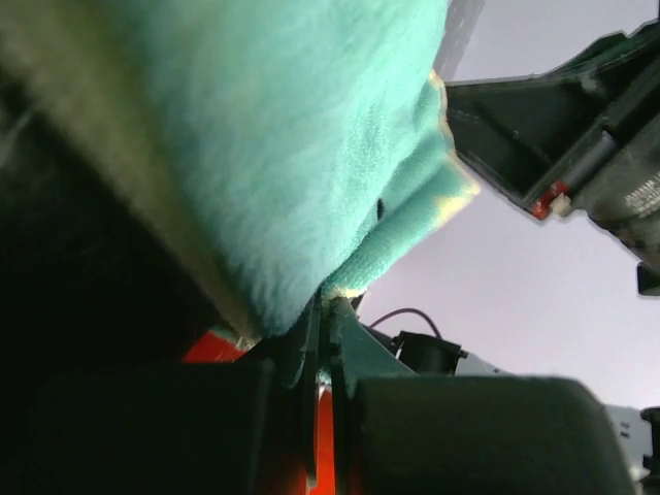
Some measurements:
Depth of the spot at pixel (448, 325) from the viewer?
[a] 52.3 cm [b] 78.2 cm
b
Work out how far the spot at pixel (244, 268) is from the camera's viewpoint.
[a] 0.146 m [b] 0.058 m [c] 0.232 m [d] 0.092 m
d
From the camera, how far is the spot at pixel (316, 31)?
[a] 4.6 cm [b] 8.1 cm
b
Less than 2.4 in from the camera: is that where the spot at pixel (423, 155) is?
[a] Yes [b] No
b
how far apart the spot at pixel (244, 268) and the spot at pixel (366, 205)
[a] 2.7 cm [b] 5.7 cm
b
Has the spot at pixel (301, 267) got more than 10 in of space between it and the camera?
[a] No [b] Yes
a
